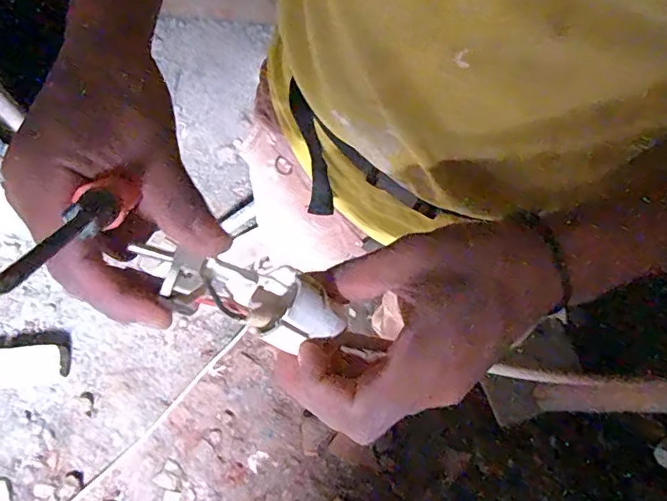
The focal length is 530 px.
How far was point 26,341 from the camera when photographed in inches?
42.73

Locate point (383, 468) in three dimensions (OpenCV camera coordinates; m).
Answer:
(0.098, 0.434, 1.084)

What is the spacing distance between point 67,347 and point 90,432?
0.598ft

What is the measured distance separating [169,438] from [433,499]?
21.15 inches

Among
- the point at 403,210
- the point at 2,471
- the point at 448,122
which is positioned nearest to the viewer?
the point at 448,122

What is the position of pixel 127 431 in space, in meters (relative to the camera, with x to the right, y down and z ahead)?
(-0.421, 0.369, 1.058)

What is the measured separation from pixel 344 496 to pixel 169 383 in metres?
0.43

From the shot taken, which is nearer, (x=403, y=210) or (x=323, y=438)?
(x=403, y=210)

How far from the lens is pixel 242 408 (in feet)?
3.65

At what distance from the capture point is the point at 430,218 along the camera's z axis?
39.0 cm

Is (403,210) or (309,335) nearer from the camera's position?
(309,335)

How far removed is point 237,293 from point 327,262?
44.1 cm

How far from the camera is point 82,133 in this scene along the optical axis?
20.9 centimetres

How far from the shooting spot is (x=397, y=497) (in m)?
1.07

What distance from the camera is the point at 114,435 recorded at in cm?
105.1

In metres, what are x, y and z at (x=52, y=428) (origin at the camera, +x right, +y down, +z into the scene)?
(-0.572, 0.362, 1.037)

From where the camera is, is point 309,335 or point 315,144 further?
point 315,144

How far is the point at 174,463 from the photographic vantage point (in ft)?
3.44

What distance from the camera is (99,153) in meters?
0.21

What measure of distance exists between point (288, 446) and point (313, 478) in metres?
0.08

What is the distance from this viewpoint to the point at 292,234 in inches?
26.66

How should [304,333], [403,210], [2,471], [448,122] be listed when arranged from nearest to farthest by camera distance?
[304,333] → [448,122] → [403,210] → [2,471]

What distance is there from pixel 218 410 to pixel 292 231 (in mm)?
592
